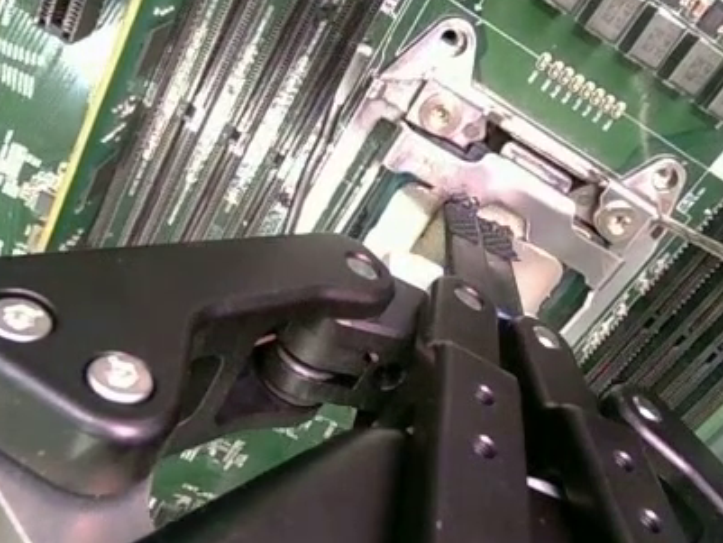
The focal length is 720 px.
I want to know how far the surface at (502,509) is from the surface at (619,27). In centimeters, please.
10.1 cm
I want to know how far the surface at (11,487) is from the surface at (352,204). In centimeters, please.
10.5 cm
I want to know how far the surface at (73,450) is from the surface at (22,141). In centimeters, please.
11.5 cm
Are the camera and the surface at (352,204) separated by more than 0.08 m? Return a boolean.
True
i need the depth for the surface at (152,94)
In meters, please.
0.150 m
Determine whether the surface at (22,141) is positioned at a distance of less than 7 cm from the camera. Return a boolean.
False
